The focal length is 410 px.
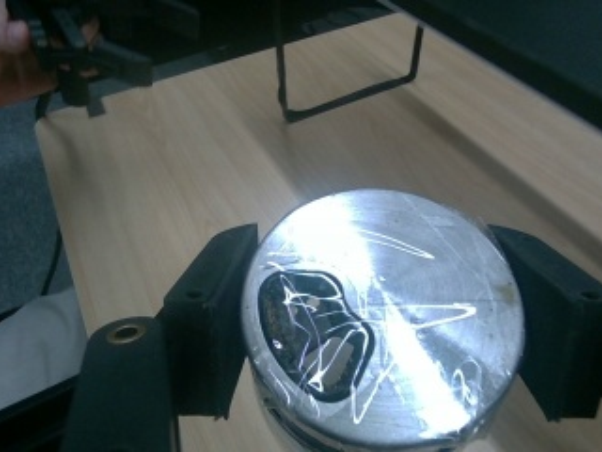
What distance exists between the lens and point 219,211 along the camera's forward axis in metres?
0.551

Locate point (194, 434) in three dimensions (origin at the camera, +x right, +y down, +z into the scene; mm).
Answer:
(-95, 187, 375)

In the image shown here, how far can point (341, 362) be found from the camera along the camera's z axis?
0.241 feet

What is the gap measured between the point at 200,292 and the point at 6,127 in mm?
2094

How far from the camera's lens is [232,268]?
0.274 ft

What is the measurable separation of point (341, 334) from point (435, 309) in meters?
0.019

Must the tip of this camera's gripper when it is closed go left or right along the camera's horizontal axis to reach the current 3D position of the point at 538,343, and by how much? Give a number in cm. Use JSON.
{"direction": "right", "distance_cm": 3.0}

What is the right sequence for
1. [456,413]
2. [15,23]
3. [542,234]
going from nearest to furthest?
[456,413] → [15,23] → [542,234]

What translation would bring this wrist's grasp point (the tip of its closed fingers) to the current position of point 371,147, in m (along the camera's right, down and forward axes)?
(0.092, -0.127, 0.515)

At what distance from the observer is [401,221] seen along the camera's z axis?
0.090 metres

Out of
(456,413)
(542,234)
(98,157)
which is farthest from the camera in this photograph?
(98,157)

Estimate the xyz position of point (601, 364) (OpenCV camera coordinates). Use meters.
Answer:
(0.055, 0.025, 0.070)

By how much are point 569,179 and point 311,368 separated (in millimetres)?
632

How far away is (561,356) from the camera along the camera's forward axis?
72 mm

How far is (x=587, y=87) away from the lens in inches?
9.86

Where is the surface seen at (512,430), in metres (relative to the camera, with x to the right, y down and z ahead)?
(0.194, 0.187, 0.358)

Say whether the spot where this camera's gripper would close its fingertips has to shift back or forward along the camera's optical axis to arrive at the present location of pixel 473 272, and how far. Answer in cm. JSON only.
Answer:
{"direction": "back", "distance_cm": 2.9}

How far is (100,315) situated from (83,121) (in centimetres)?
38.6

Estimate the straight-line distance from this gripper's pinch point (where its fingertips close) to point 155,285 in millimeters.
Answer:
417

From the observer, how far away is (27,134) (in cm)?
172.6

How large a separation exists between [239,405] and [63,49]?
1.238ft

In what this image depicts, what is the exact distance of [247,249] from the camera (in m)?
0.094

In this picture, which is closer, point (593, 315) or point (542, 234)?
point (593, 315)

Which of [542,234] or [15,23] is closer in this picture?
[15,23]

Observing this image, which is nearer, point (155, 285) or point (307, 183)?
point (155, 285)

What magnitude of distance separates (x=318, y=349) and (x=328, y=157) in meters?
0.556

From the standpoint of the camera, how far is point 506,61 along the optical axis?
28.8 centimetres
